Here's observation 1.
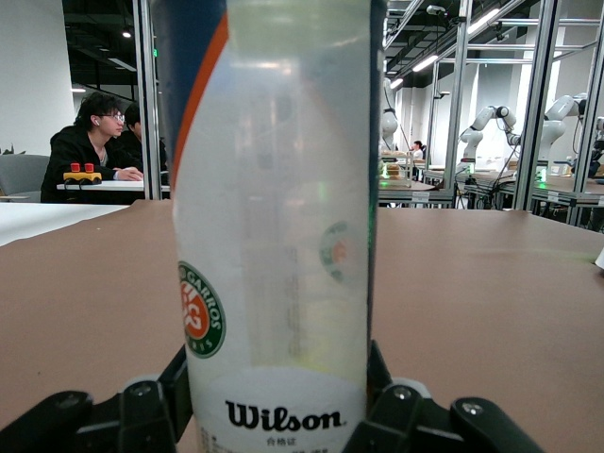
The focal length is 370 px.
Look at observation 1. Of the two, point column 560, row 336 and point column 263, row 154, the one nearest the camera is point column 263, row 154.
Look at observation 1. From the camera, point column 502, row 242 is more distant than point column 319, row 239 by 61.2 centimeters.
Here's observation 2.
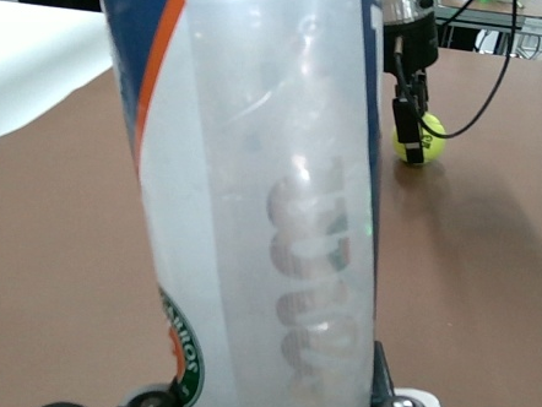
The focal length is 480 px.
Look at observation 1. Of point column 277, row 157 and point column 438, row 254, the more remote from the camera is point column 438, row 254.
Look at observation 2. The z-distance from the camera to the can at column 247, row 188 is 9.6 centimeters.
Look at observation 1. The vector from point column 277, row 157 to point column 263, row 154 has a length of 0.3 centimeters.
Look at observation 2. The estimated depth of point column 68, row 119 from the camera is 69.2 centimeters.
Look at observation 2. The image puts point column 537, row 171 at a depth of 62.5 centimeters.
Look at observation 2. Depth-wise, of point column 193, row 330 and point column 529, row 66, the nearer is point column 193, row 330.
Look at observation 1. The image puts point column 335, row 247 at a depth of 10.4 centimeters.
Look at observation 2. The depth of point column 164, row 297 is 11.3 centimeters.
